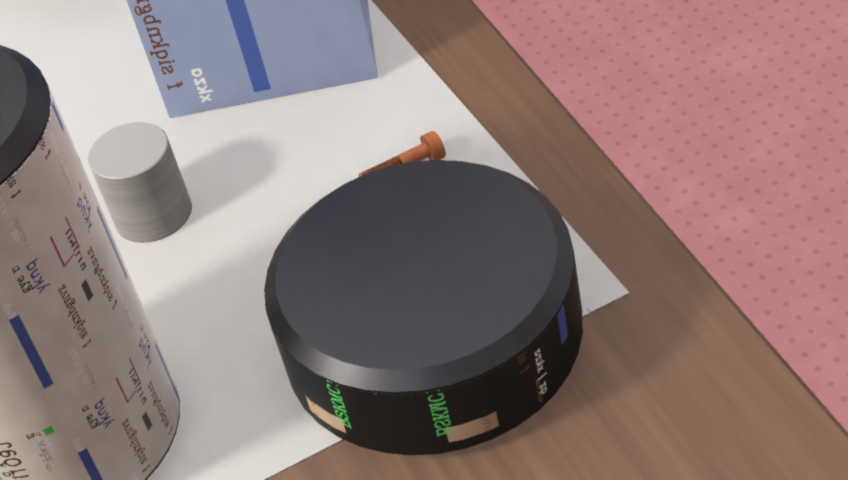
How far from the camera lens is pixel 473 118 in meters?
0.53

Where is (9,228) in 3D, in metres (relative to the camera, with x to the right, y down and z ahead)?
(-0.094, -0.003, 0.374)

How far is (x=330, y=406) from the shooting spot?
437 millimetres

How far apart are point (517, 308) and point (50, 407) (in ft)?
0.40

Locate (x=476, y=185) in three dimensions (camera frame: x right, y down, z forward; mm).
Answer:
(15, -15, 461)

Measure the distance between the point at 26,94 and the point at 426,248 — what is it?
120mm

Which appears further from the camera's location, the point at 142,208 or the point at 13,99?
the point at 142,208

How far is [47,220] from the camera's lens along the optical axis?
38.3 cm

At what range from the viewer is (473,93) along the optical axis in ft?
1.78

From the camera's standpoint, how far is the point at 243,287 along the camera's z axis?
498 mm

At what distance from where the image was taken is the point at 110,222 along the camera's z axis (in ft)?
1.73

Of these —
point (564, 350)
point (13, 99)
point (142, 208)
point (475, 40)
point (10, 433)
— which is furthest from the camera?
point (475, 40)

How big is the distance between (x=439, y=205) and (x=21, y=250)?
0.12 meters

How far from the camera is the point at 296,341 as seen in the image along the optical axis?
0.43m

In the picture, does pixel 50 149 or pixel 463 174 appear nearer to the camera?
pixel 50 149

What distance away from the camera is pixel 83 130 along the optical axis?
1.844 feet

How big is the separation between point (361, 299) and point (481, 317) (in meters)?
0.03
